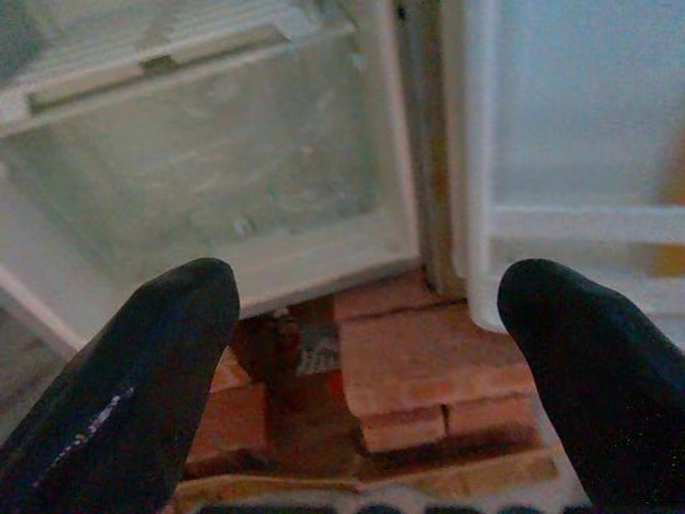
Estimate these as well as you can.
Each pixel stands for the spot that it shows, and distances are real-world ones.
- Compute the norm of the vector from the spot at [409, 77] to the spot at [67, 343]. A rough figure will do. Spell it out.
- forty-four centimetres
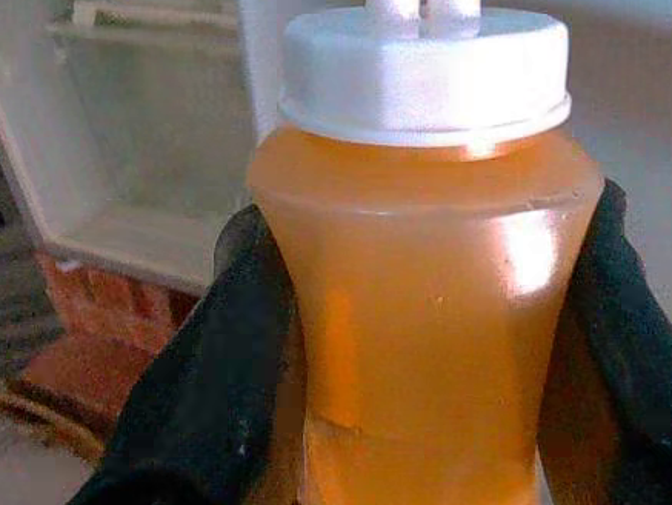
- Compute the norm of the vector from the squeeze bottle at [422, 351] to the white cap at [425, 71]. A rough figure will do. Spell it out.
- three centimetres
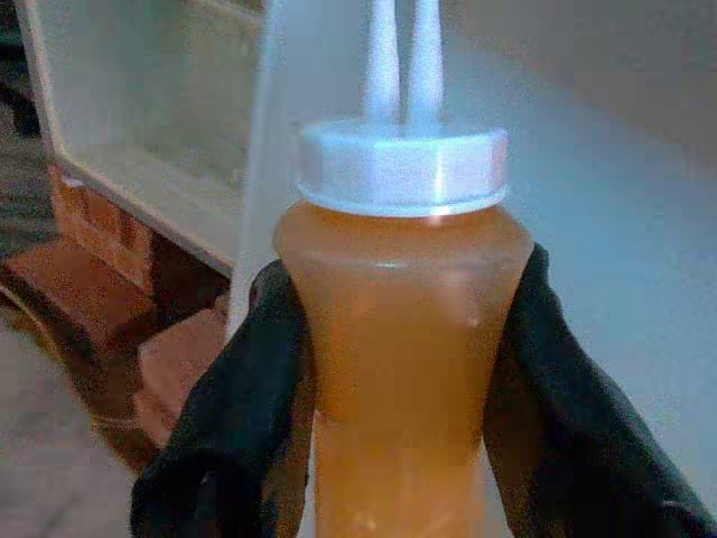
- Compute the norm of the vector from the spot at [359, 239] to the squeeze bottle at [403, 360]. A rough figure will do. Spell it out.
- two centimetres
